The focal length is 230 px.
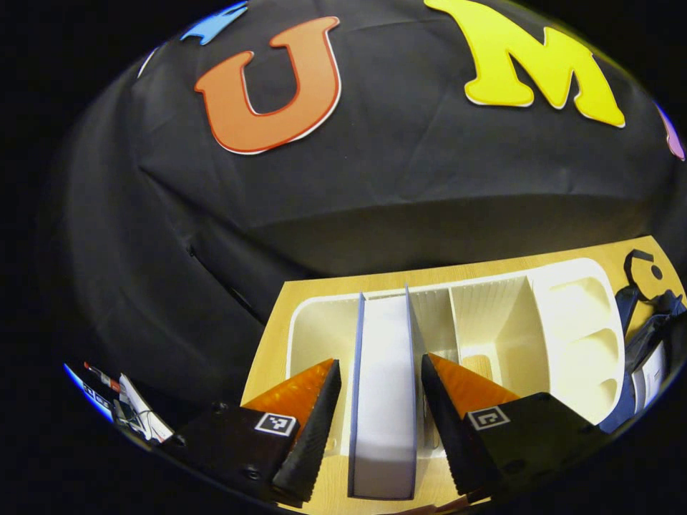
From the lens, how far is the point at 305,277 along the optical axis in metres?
0.563

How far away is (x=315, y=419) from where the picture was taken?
68mm

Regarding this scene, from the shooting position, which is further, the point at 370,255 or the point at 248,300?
the point at 248,300

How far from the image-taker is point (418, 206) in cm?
35.0

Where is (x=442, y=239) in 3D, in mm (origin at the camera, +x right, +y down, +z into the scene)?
(182, -38, 387)

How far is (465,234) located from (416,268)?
135 mm

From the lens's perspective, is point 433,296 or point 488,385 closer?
point 488,385

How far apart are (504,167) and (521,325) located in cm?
26.7

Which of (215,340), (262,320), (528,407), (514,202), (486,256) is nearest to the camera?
(528,407)

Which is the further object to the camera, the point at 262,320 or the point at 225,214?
the point at 262,320

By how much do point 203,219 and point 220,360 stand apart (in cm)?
53.3

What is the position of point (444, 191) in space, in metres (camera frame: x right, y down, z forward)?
(0.158, -0.122, 0.320)

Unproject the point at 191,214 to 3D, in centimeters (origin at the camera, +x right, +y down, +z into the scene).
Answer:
(-39.9, -12.2, 47.9)

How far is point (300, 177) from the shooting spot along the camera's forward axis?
0.361m

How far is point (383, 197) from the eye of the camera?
356 millimetres

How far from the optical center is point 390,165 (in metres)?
0.315

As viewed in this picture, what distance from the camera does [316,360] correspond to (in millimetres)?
228

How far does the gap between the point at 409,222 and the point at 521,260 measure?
0.857 feet

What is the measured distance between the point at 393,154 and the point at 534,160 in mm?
232

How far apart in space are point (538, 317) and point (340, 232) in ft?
1.174

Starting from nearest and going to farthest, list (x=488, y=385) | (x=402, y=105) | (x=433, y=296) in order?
(x=488, y=385), (x=433, y=296), (x=402, y=105)

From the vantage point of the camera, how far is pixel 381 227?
0.399 m

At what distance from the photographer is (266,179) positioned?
0.374m
